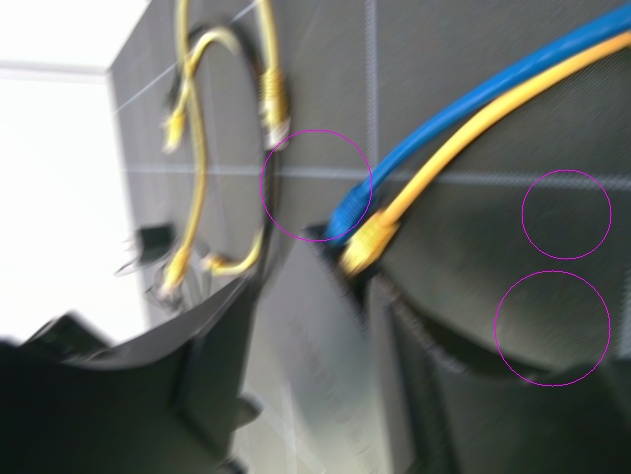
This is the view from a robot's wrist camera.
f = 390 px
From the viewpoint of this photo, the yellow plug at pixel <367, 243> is 172mm away.
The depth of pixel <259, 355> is 340mm.
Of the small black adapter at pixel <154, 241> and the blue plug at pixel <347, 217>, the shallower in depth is the blue plug.
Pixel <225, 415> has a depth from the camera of 103mm.
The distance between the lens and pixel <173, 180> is 480mm.
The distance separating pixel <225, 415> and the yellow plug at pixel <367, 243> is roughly 95mm.
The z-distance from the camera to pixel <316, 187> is 224mm.
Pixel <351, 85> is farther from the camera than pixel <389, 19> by 25mm.
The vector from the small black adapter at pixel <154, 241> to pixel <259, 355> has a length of 259mm.
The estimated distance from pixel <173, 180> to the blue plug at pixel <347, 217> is 362mm.
